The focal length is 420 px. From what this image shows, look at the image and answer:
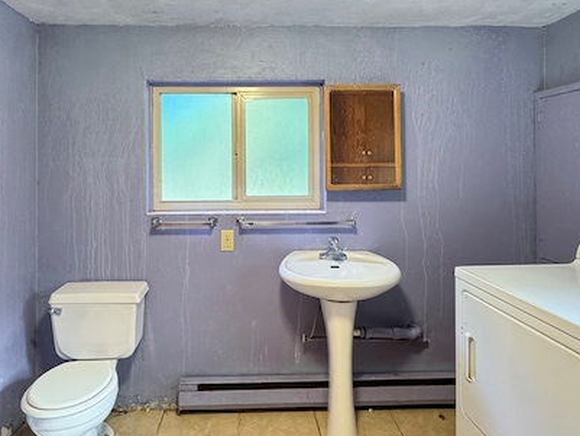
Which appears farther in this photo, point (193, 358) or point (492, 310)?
point (193, 358)

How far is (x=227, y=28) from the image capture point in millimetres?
2128

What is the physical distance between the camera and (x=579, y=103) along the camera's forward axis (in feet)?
6.17

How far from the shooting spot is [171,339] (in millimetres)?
2264

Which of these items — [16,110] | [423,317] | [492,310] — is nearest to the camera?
[492,310]

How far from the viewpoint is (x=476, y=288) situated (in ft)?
4.95

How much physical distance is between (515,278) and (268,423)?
1373 millimetres

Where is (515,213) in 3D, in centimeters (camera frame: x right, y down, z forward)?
(122, -3, 227)

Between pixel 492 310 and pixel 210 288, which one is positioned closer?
pixel 492 310

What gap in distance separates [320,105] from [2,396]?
2.05 metres

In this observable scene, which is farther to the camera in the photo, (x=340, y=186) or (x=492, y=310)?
(x=340, y=186)

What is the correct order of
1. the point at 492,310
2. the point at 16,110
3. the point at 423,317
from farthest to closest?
the point at 423,317 → the point at 16,110 → the point at 492,310

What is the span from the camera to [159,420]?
7.17ft

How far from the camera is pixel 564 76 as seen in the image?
204 cm

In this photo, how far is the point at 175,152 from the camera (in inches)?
90.9

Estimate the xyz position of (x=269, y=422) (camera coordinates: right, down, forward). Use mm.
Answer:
(-99, 998, 2158)

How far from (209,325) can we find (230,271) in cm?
31

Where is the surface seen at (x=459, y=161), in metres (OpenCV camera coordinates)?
(0.91, -0.31, 2.23)

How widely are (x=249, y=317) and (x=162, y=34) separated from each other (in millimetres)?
1554

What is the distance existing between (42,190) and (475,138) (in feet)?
7.49

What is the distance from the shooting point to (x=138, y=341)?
82.3 inches

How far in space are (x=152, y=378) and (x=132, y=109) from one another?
141cm

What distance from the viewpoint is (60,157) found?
84.8 inches
